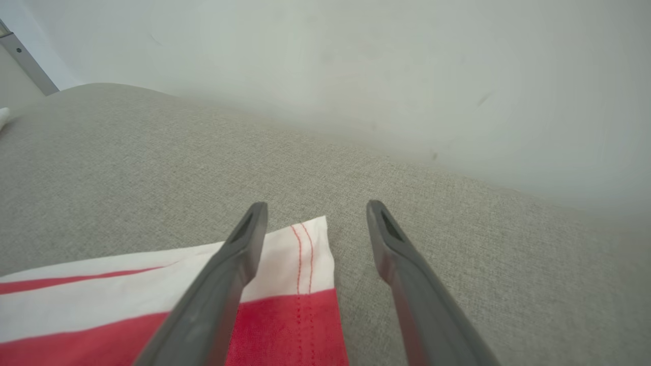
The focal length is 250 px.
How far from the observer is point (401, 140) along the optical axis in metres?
0.306

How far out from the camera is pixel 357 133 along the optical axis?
325 millimetres

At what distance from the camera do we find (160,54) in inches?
14.13

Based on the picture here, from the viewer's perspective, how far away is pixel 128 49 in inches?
14.67

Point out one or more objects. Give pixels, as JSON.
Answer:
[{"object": "pale wall", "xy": [356, 61]}]

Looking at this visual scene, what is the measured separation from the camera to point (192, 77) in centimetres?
36.6

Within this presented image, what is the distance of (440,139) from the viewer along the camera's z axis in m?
0.287
